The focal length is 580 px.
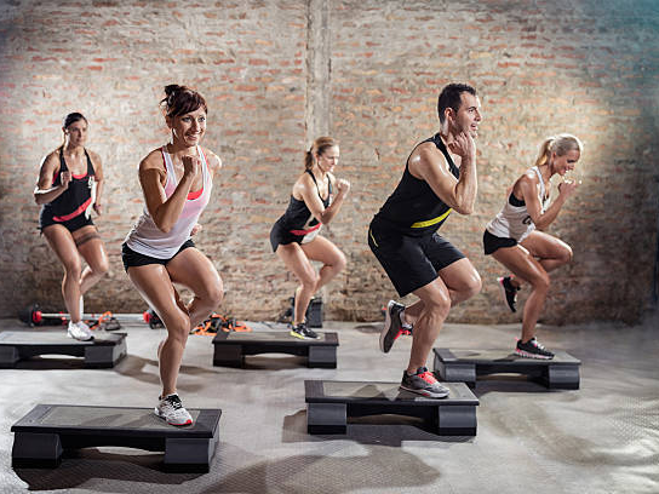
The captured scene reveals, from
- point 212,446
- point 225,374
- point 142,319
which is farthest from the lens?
point 142,319

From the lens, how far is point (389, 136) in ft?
21.3

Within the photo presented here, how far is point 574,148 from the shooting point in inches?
171

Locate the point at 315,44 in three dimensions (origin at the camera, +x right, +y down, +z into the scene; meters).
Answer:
(-0.15, -2.21, 6.37)

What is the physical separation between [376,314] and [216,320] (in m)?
1.83

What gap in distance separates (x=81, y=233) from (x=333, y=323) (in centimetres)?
291

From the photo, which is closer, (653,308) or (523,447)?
(523,447)

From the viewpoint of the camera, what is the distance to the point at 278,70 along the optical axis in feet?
20.9

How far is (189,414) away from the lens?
2.97 metres

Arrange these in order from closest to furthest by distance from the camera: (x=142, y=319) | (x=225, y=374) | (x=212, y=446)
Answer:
(x=212, y=446) < (x=225, y=374) < (x=142, y=319)

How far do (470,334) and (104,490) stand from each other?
4.40 m

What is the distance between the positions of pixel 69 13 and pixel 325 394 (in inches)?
205

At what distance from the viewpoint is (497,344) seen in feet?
19.0

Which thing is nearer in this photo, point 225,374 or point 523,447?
point 523,447

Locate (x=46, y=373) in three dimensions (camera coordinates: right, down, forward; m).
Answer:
(-2.16, 0.97, 4.41)

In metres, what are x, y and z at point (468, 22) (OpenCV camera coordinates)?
(1.52, -2.46, 6.43)

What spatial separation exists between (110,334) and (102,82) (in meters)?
2.96

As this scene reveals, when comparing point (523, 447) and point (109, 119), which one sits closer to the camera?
point (523, 447)

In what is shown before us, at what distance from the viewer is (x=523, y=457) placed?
10.3ft

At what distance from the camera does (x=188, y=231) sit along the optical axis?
120 inches

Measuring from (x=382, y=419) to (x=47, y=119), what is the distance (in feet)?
16.3

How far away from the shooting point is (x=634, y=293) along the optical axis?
671 centimetres

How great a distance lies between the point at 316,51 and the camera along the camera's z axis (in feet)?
20.9
